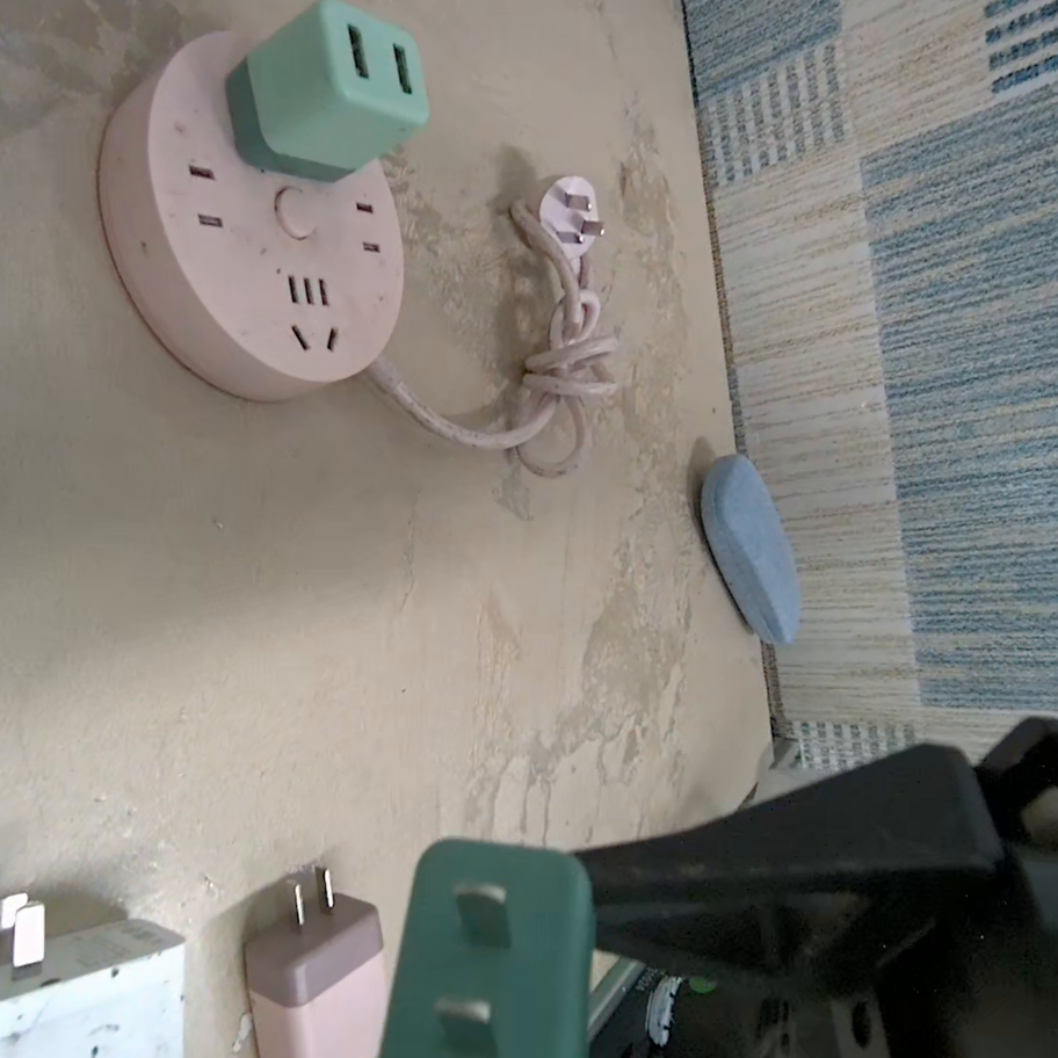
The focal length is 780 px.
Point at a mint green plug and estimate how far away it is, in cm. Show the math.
Location: (326, 92)
Edges: (237, 145), (413, 40)
Apparent span = √((413 - 237)² + (145 - 40)²) = 205 px
True span ≈ 6.0 cm
Depth = focal length · true span / apparent span = 780 · 6.0 / 205 = 22.8 cm
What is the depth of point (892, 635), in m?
0.62
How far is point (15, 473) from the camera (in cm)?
20.0
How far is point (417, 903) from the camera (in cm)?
11.5
